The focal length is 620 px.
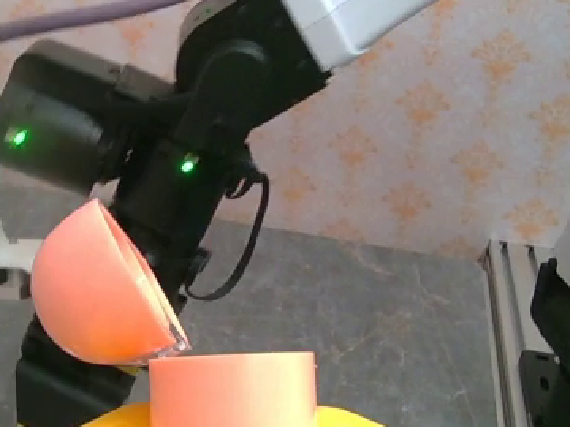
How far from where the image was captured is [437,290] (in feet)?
2.183

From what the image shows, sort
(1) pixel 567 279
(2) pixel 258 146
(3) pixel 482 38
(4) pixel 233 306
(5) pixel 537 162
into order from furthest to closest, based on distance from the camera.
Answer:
1. (2) pixel 258 146
2. (5) pixel 537 162
3. (3) pixel 482 38
4. (4) pixel 233 306
5. (1) pixel 567 279

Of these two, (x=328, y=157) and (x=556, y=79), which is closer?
(x=556, y=79)

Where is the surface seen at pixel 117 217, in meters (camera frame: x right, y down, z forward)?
(-0.089, 0.002, 0.327)

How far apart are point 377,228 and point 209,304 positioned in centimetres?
27.1

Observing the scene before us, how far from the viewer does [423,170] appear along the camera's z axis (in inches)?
29.44

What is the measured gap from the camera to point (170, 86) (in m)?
0.327

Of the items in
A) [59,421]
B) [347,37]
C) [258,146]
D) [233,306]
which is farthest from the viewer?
[258,146]

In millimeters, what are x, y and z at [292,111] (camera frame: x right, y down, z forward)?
(7, -122, 750)

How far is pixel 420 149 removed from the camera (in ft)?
2.422

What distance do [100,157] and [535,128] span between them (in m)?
0.544

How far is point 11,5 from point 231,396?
0.829 m

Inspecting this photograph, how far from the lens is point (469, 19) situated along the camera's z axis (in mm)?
669

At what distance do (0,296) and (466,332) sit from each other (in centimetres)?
42.7

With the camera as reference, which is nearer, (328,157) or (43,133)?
(43,133)

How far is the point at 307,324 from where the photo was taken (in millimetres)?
595

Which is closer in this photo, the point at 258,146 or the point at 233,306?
the point at 233,306

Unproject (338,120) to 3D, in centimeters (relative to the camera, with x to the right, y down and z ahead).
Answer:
(6.1, -10.9, 74.4)

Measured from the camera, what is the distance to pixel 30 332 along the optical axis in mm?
320

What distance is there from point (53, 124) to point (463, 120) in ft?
1.721

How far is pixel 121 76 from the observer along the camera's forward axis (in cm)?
31.0

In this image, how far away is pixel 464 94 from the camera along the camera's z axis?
702 mm

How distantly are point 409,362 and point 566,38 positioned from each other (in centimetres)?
37.1
